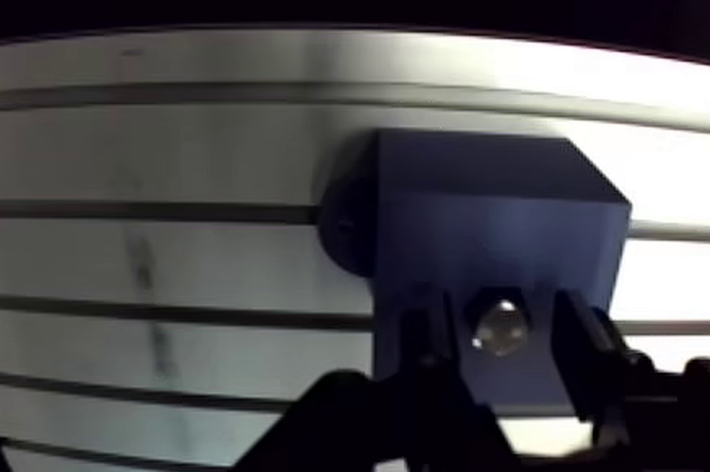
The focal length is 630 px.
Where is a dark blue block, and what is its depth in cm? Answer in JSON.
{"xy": [502, 212], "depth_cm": 17.4}
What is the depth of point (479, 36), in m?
0.220
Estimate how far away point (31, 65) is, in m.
0.216
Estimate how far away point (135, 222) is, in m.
0.249
